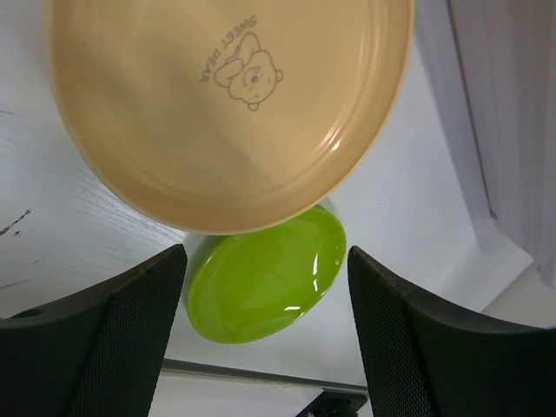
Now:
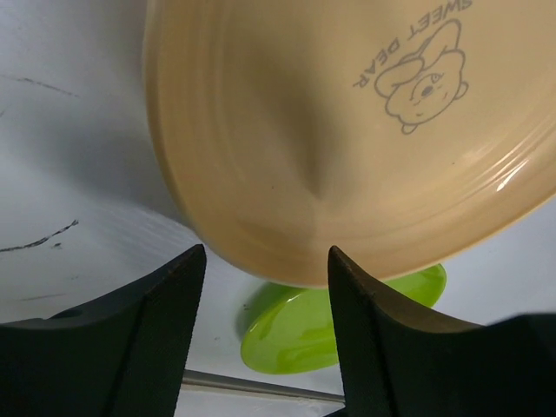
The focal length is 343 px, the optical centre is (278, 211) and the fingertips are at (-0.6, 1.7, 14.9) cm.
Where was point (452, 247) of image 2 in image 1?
[326, 187]
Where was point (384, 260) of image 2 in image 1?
[278, 207]
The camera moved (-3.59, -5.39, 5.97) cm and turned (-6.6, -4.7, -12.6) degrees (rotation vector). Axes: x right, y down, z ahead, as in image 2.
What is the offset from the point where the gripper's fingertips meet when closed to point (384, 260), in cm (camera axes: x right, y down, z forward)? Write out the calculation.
Same point in image 1: (278, 207)
Lens distortion: small
With the camera's turn undone = (278, 207) rotated by (6.6, 4.7, 12.6) degrees = (311, 171)
Parallax in y = 171 − 260 = -89 px
Pixels from centre = 171 − 211 = -40 px
Depth = (focal length × move down − pixels from centre × move ahead) / parallax = (343 × (-5.39) − (-40) × 5.97) / (-89) = (-1848.77 − (-238.8)) / (-89) = -1609.97 / (-89) = 18.1 cm
Right of the camera = (x − centre x) × depth / focal length = (384 − 278) × 18.1 / 343 = 5.6 cm
Down from the camera = (y − centre y) × depth / focal length = (260 − 211) × 18.1 / 343 = 2.6 cm
From the fingertips = (right, down, depth) − fingertips = (5.6, 2.6, 18.1) − (-0.6, 1.7, 14.9) = (6.2, 0.9, 3.2) cm
Between the fingers? no
